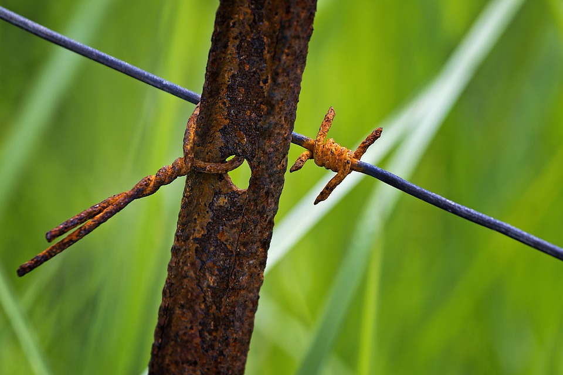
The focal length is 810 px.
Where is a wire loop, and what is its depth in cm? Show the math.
Location: (128, 197)
Edge pixels: (17, 269), (241, 156)
Span in pixels = sqrt((241 - 17)^2 + (269 - 156)^2) = 251 px
Actual span ≈ 6.5 cm
Distance = focal length * actual span / span in pixels = 810 * 6.5 / 251 = 21.0 cm
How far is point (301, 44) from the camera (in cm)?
20.2
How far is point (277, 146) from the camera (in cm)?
21.0
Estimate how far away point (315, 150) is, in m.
0.23
